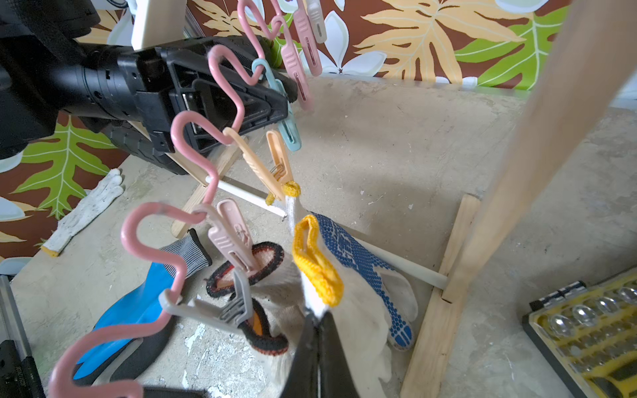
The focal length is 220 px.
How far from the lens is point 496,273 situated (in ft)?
0.807

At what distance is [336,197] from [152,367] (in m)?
0.335

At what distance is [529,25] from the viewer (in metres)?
0.308

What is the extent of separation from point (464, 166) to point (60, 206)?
882 mm

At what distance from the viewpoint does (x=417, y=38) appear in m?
0.391

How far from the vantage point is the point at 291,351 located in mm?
176

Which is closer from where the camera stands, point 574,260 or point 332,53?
point 574,260

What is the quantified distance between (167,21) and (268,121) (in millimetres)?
97

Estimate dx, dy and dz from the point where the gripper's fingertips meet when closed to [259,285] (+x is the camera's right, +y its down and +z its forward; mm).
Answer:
(-43, 9, 68)

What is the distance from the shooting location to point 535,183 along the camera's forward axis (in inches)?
2.83

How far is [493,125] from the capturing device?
333 mm

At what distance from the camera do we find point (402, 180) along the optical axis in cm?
33.2

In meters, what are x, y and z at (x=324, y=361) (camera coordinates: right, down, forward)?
(0.002, 0.047, 0.069)

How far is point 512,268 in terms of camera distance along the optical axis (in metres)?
0.244

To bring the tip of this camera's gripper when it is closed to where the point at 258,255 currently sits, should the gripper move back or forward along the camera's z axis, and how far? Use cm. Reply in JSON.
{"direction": "forward", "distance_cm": 7.3}

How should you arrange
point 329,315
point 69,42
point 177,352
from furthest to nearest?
1. point 177,352
2. point 69,42
3. point 329,315

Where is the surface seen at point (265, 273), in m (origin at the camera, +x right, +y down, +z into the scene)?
(-0.037, 0.051, 0.161)

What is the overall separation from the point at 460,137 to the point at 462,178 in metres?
0.070

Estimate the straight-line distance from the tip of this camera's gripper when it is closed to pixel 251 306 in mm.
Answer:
70

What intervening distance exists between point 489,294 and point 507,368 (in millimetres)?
61

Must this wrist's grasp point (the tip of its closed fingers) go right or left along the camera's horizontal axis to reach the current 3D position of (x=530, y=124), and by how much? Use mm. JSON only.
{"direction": "right", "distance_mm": 57}

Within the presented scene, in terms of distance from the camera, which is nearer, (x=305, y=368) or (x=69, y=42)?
(x=305, y=368)

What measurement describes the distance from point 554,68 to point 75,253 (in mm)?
714

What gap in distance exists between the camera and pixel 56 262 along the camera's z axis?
474 mm

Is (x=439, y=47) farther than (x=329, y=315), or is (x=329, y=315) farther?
(x=439, y=47)

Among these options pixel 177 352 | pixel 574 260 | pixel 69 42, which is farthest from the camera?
pixel 177 352

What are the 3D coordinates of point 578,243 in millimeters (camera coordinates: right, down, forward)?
(278, 46, 238)
